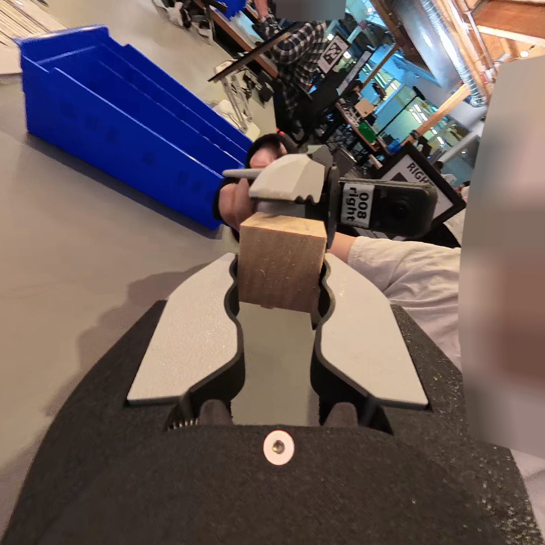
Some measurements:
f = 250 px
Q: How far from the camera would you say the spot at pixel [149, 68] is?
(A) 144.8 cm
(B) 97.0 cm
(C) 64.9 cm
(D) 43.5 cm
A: D
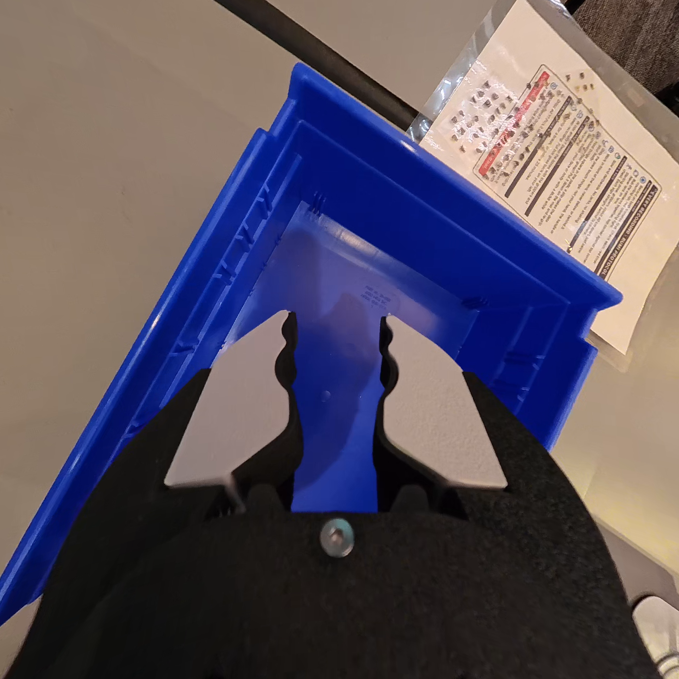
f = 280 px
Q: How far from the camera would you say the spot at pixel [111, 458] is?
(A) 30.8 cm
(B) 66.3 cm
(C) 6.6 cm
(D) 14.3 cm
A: D
